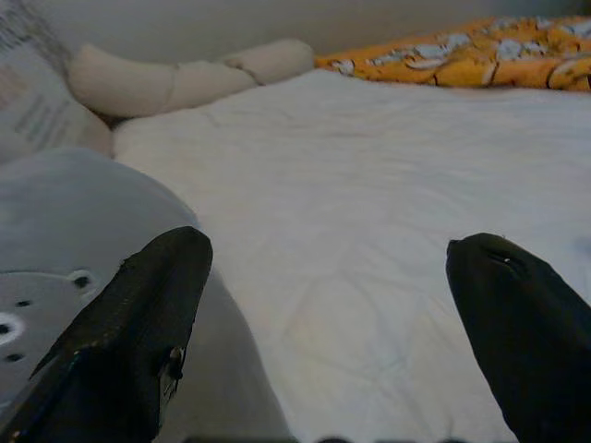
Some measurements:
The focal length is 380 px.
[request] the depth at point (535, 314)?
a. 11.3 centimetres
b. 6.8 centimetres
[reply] b.
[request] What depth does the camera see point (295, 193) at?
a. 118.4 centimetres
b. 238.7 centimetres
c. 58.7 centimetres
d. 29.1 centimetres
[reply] c.
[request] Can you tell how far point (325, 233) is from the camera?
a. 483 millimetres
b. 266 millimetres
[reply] a.
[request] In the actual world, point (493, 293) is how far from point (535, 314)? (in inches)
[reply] 0.5 inches
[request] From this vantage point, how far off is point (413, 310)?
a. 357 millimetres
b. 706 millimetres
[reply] a.
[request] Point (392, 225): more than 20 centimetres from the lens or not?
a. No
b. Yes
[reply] b.
